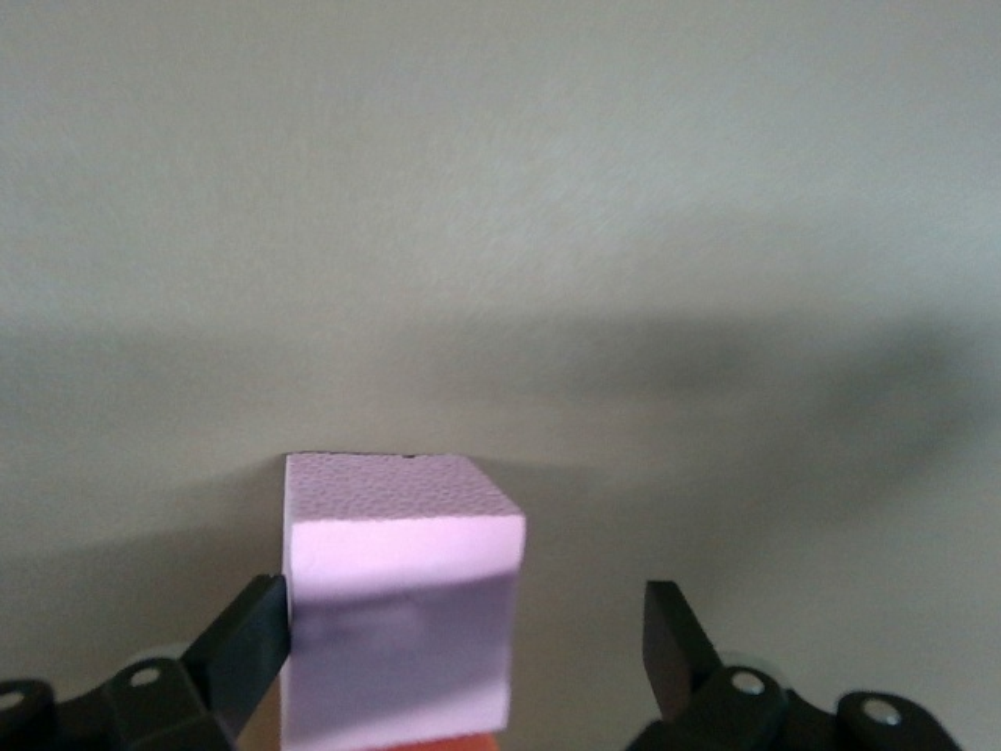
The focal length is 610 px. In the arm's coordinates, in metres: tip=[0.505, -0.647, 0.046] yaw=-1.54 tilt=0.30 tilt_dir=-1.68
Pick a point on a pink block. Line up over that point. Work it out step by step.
Pink block: pixel (404, 546)
Spot straight below the gripper: (467, 611)
Offset right in the image: about -0.017 m
Offset up in the image: about 0.024 m
Image right, in the arm's axes = (cos(yaw), sin(yaw)) = (cos(-1.54), sin(-1.54)) = (0.031, -1.000)
Image up, in the arm's axes = (-sin(yaw), cos(yaw)) = (1.000, 0.031)
Move = offset right * image right + offset up * image up = -0.017 * (0.031, -1.000) + 0.024 * (1.000, 0.031) = (0.023, 0.018) m
Target = tip + move = (0.505, -0.647) + (0.023, 0.018) = (0.528, -0.629) m
Length of the move = sqrt(0.023^2 + 0.018^2) = 0.029 m
Lined up before the move (within 0.02 m)? 0.029 >= 0.02, so no
